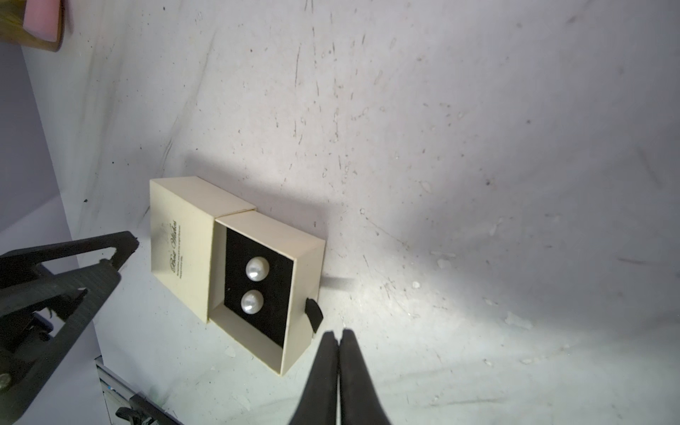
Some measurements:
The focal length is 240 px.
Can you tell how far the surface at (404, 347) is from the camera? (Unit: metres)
About 0.136 metres from the camera.

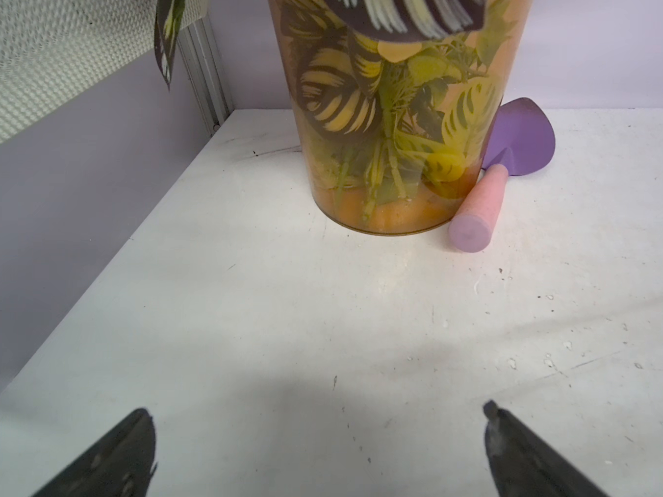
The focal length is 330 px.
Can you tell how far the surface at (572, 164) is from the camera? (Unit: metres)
About 0.294 metres from the camera.

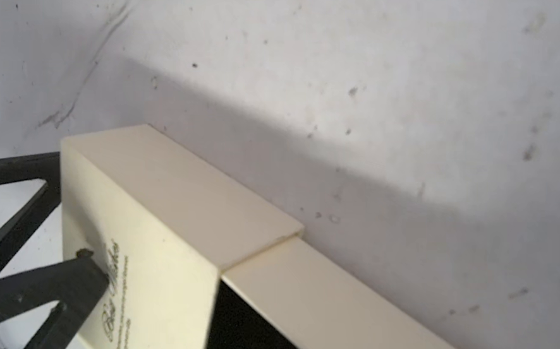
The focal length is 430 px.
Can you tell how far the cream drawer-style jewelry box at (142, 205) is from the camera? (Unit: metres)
About 0.117 metres from the camera.

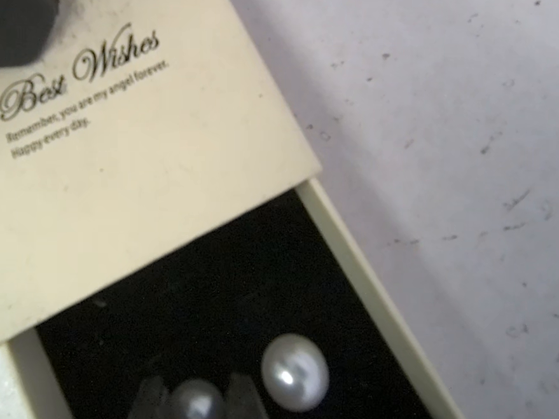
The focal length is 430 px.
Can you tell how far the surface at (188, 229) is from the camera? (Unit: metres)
About 0.093 metres from the camera.

